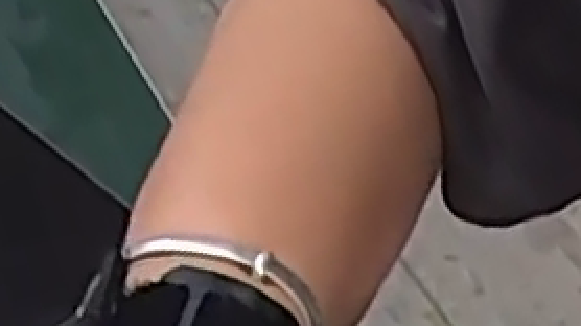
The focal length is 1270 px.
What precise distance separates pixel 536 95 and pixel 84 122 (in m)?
0.141

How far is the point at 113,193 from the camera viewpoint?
377 mm

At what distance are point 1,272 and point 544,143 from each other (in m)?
0.158

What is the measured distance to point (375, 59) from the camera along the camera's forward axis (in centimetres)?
33.7

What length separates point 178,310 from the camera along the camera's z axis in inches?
10.31

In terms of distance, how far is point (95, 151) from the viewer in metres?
0.392

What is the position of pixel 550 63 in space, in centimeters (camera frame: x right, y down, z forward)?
(6.9, -2.6, 34.6)

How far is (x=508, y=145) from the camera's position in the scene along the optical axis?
366 millimetres

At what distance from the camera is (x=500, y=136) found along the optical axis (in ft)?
1.195

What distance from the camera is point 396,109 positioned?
13.44 inches

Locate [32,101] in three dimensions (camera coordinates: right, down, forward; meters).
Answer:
(-0.083, -0.020, 0.405)

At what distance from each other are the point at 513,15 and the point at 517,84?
0.96 inches

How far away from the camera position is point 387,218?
1.135 feet

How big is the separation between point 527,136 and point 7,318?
154 mm

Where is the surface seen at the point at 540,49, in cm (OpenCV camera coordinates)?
(6.5, -3.0, 34.2)

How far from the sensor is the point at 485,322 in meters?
1.319

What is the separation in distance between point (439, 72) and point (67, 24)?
15.1 cm

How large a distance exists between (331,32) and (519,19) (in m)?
0.048
